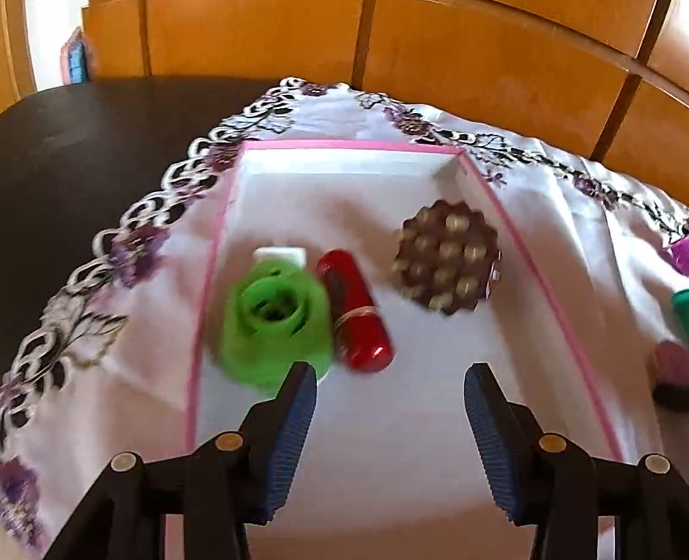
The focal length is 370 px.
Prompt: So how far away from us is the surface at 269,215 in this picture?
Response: 10.0 inches

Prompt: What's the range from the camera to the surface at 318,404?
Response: 6.7 inches

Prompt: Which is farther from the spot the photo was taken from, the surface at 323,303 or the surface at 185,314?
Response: the surface at 185,314

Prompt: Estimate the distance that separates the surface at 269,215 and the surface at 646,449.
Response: 11.8 inches

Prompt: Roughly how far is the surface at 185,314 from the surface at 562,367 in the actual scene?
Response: 8.5 inches

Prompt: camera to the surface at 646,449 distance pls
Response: 6.0 inches

